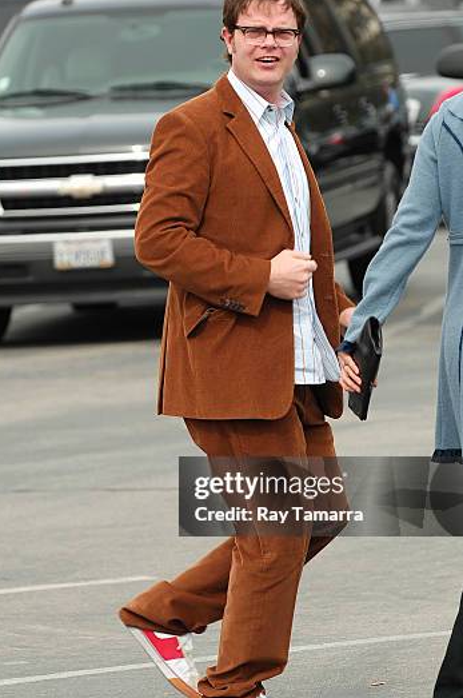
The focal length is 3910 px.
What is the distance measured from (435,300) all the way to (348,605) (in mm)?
14037

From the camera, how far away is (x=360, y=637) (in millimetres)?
11461

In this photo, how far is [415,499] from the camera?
9590mm

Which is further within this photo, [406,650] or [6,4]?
[6,4]

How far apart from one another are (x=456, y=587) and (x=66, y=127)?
37.3 feet

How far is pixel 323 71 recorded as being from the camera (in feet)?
78.4

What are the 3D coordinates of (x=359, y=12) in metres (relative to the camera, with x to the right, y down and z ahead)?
(0.92, -2.42, 28.12)

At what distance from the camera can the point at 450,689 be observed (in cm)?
878

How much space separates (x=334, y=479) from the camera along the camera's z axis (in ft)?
31.9

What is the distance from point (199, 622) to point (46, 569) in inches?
139

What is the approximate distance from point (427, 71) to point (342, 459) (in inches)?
1174

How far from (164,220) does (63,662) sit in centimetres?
217

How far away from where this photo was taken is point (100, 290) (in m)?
23.0

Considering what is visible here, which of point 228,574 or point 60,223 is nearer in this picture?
point 228,574

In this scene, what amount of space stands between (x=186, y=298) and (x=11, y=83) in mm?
15713

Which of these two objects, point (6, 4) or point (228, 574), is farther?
point (6, 4)

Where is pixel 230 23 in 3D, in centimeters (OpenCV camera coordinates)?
(0, -80, 961)

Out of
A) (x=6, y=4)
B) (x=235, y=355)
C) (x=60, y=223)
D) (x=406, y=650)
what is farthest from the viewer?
(x=6, y=4)

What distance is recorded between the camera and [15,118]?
956 inches

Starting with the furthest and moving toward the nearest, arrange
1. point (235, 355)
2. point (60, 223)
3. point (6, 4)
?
1. point (6, 4)
2. point (60, 223)
3. point (235, 355)

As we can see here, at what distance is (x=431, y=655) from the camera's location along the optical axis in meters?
11.0

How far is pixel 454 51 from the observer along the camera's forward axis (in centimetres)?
2504

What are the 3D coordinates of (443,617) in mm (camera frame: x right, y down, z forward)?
(642, 811, 11822)
